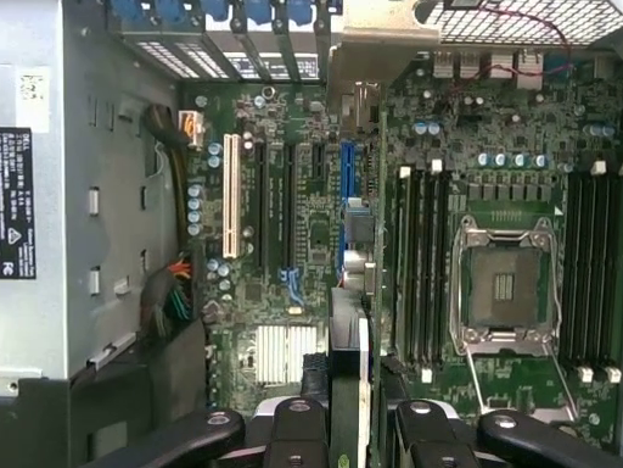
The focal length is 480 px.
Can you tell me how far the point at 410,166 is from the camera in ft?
1.108

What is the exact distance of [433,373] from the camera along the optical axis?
34.9cm

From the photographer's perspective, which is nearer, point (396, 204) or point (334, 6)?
point (334, 6)

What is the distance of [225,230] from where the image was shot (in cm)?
33.4

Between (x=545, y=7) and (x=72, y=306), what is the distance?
26.6cm

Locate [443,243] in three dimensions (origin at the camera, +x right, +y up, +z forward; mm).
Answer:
(95, -6, 341)

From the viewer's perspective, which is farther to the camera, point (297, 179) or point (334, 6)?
point (297, 179)

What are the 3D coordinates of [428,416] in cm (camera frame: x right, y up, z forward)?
(2.6, -4.0, 10.5)

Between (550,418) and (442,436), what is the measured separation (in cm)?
24.8

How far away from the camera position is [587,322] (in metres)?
0.343

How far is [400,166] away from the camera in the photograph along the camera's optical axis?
0.339 m

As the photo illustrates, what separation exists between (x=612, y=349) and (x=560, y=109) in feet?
0.591

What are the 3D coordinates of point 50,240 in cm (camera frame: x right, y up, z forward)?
(-11.0, -0.3, 20.6)

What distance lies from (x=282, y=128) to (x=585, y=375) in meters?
0.276

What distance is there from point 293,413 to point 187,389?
0.217 metres

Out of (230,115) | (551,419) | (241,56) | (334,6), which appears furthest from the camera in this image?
(230,115)

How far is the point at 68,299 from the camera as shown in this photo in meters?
0.211

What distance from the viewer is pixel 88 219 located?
0.740ft

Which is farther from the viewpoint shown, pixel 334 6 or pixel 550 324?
pixel 550 324

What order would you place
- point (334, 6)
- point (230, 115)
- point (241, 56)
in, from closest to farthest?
point (334, 6)
point (241, 56)
point (230, 115)

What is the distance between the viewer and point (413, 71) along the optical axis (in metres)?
0.330

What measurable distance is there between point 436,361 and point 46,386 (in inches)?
9.78

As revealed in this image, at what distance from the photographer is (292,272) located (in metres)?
0.341
